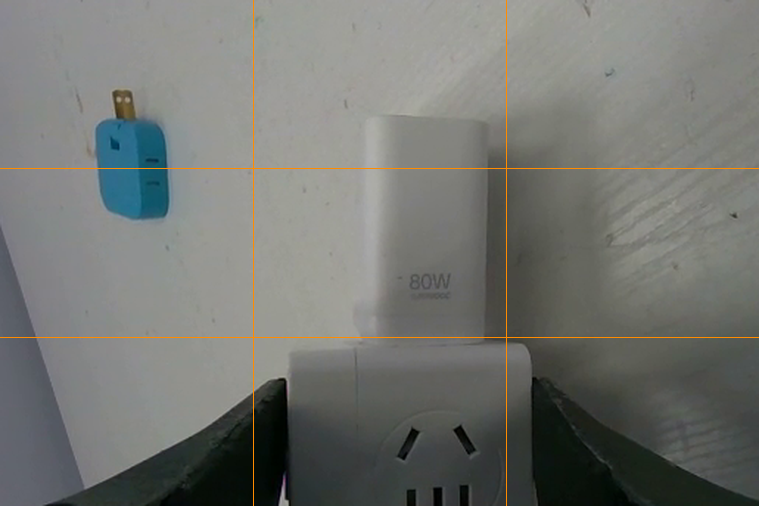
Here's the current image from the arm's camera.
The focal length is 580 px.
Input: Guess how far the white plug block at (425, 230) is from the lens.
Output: 13.9 centimetres
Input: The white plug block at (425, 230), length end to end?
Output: 5.5 centimetres
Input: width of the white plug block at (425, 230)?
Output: 3.1 centimetres
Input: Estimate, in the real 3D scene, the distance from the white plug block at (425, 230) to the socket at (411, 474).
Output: 5.7 centimetres
